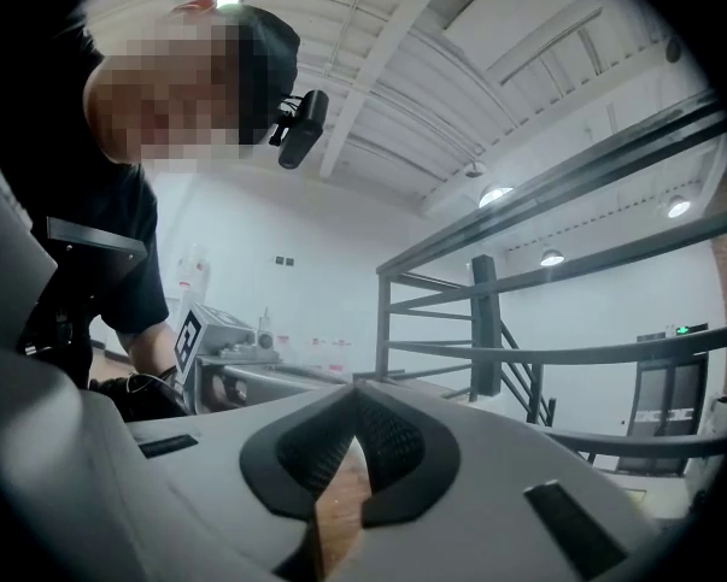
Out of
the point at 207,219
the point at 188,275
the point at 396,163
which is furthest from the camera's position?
the point at 396,163

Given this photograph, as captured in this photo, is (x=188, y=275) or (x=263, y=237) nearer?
(x=188, y=275)

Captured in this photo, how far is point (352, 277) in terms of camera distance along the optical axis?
2.343 metres

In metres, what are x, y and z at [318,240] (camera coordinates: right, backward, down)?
(-0.572, -2.262, -0.652)

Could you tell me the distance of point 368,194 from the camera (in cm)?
272.0

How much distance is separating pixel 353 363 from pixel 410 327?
2.961ft

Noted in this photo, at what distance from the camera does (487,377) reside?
122.9cm

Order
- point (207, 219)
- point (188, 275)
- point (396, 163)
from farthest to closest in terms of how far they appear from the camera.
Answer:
point (396, 163) > point (207, 219) > point (188, 275)

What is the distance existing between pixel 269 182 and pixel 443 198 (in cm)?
268.6

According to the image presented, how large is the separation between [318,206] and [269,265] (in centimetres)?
106.5

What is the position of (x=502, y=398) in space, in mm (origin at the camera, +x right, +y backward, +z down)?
(1175, -1205, 906)

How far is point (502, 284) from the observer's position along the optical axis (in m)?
0.412

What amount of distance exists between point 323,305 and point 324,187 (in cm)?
172.4

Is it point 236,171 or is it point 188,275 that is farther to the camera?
point 236,171

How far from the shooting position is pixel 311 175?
7.804 feet

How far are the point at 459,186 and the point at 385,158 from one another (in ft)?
4.020

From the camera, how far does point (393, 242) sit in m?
2.728

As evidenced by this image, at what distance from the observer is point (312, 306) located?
81.70 inches

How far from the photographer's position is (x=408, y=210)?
3004 mm

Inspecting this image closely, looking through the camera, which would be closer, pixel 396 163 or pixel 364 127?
pixel 364 127

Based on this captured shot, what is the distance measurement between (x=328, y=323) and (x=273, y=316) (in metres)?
0.637

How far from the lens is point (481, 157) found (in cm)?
206.7

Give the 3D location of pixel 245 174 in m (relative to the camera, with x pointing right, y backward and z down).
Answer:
(-1.621, -1.991, -1.617)
